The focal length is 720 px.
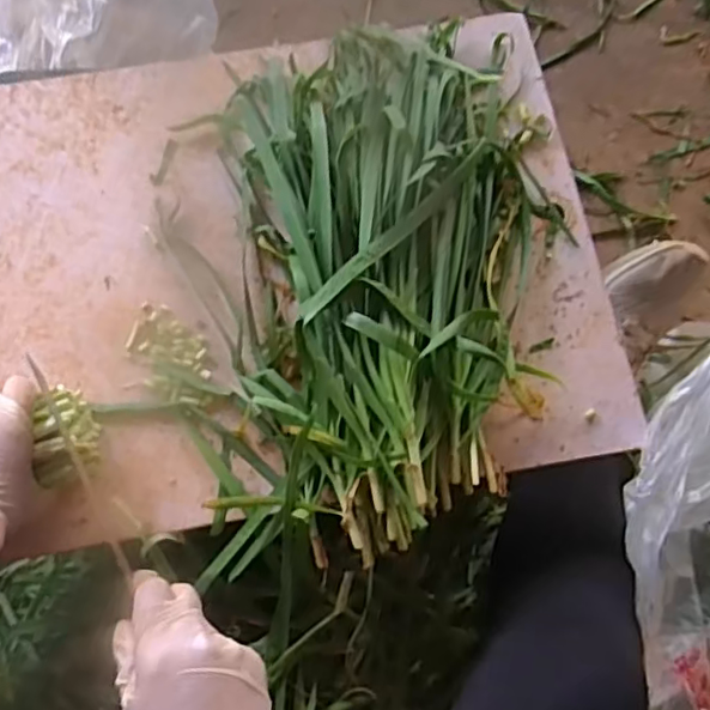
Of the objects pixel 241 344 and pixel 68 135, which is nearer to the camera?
pixel 241 344

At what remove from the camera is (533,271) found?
602 mm

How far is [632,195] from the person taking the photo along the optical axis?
1.020m

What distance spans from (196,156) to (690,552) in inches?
23.03

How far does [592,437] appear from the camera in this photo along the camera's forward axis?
0.567 meters

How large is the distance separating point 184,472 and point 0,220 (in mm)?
268

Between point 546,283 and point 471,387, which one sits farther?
point 546,283

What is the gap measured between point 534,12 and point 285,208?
0.747 meters

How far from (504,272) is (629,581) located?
0.840 ft

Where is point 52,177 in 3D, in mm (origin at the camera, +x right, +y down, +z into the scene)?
(-259, -151, 610)

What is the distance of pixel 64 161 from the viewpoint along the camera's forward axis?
617mm

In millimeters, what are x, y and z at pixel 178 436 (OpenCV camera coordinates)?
(-134, 62, 541)

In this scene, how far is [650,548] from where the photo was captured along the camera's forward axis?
0.530m

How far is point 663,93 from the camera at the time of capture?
42.44 inches

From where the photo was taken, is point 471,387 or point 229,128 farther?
point 229,128

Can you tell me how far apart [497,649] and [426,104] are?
431mm

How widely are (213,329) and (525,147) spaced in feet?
1.031

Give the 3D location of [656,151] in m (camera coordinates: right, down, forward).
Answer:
(0.428, -0.288, 1.047)

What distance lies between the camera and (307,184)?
0.575 meters

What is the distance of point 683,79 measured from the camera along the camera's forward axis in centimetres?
109.0

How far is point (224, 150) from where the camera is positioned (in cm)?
62.0
